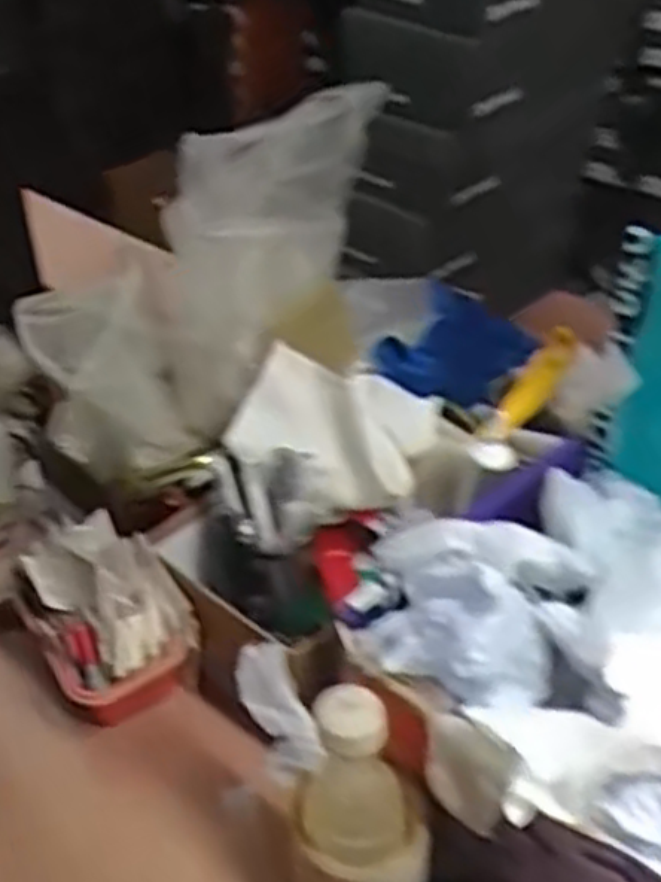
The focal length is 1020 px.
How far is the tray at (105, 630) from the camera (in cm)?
85.4
